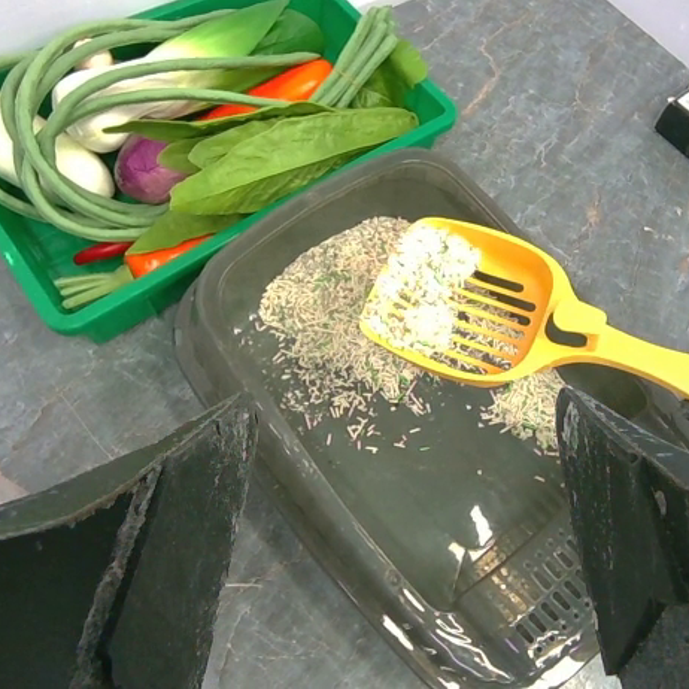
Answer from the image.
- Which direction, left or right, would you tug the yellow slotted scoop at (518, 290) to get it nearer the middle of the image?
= left
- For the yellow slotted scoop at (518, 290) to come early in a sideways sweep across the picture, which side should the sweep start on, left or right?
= right
